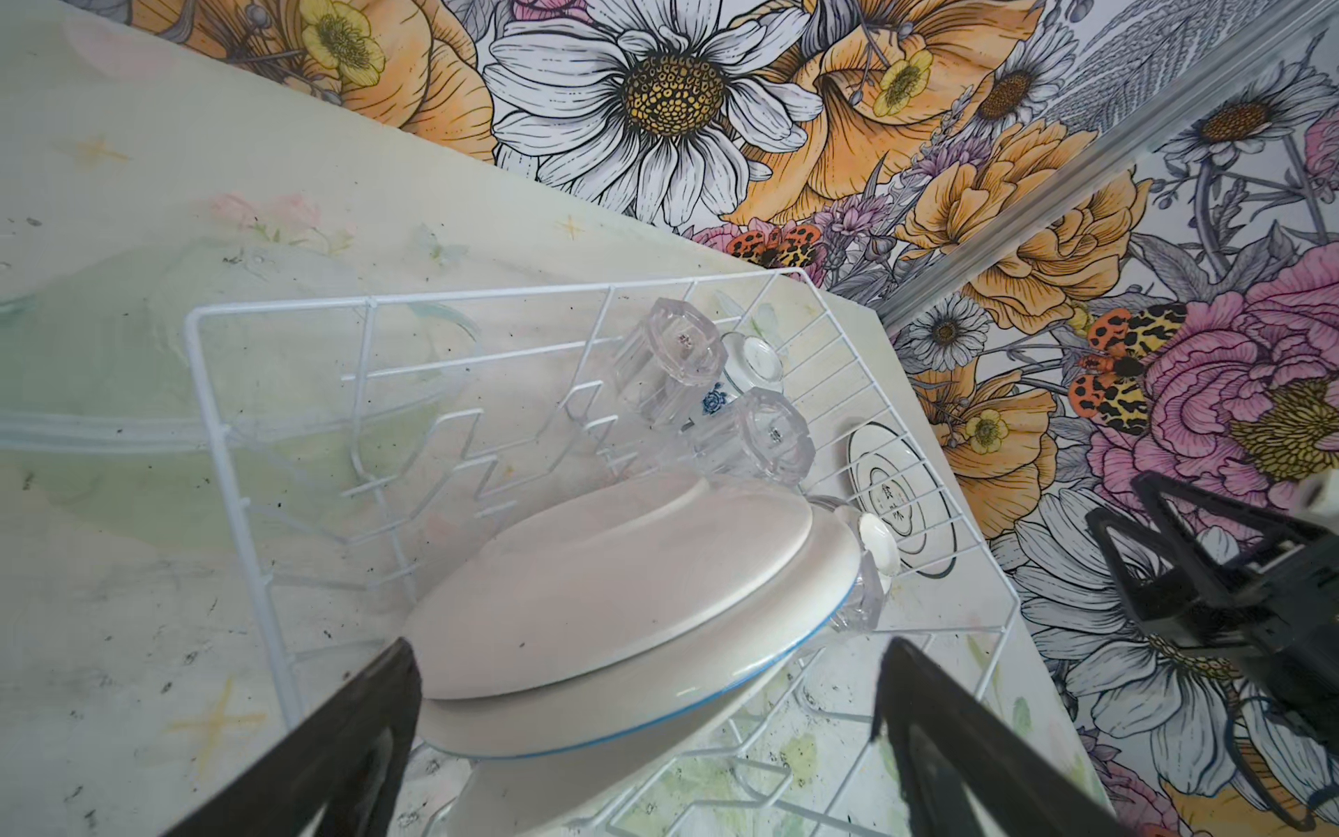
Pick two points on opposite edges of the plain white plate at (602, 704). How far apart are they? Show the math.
Physical size: about 14.7 cm
Edges: (455, 755), (859, 556)
Size in the image = sqrt((859 - 455)^2 + (755 - 556)^2) = 450 px
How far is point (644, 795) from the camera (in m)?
0.280
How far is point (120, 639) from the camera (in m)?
0.202
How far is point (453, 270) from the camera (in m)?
0.386
